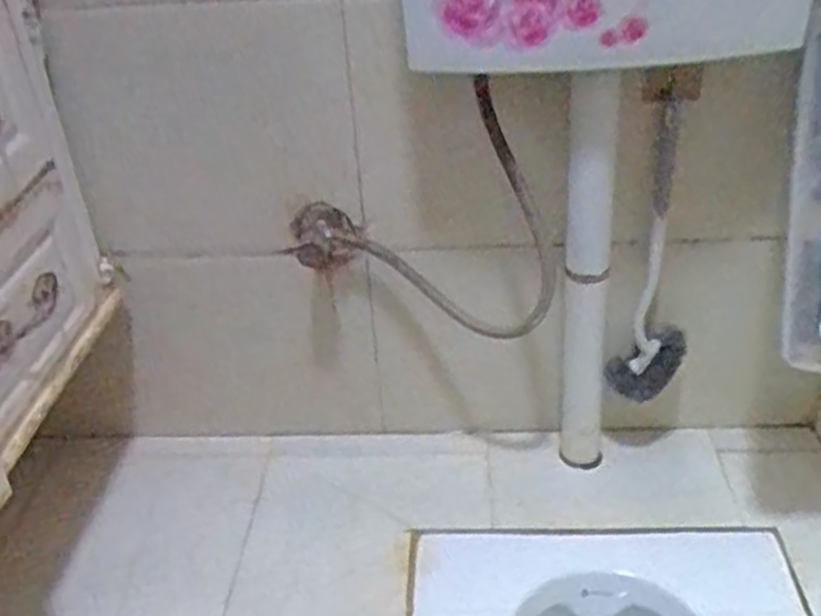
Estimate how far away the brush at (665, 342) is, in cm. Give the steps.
Opposite edges: (679, 99), (616, 392)
Real size across the view ≈ 34.5 cm
Size in the image = √((679 − 616)² + (392 − 99)²) = 300 px
Focal length ≈ 830 px
Distance = focal length × real size / size in the image = 830 × 34.5 / 300 = 95.5 cm
